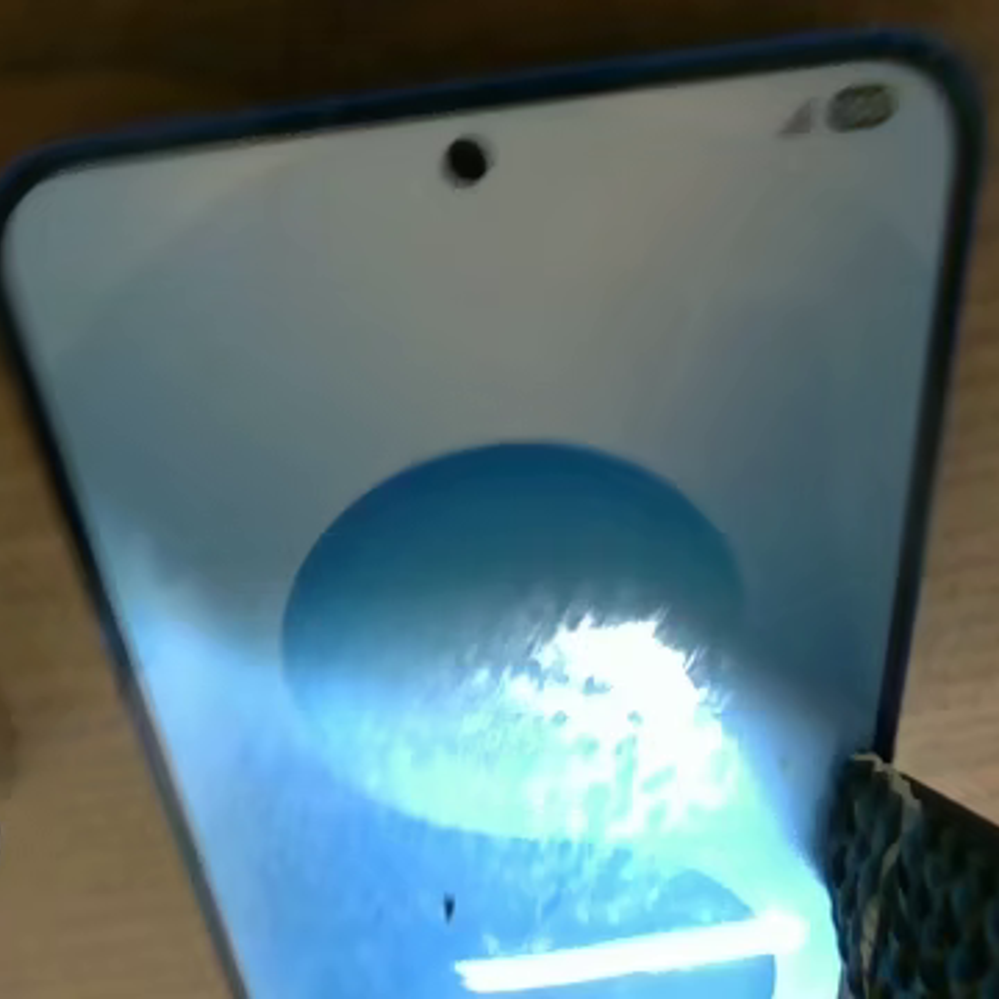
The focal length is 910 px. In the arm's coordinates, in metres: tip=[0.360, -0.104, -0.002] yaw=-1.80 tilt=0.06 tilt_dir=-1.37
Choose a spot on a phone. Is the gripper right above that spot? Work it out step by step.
Phone: at (481, 348)
Going straight down, the gripper lands at: (407, 801)
Gap right in the image: about 0.007 m
Gap up in the image: about 0.050 m
Image right, in the arm's axes = (cos(yaw), sin(yaw)) = (cos(-1.80), sin(-1.80)) = (-0.227, -0.974)
Image up, in the arm's axes = (-sin(yaw), cos(yaw)) = (0.974, -0.227)
Move = gap right * image right + gap up * image up = 0.007 * (-0.227, -0.974) + 0.050 * (0.974, -0.227) = (0.047, -0.018) m
New position = tip + move = (0.360, -0.104) + (0.047, -0.018) = (0.407, -0.122) m
Distance to move = sqrt(0.047^2 + (-0.018)^2) = 0.050 m
Lined up (within 0.02 m)? 0.050 >= 0.02, so no
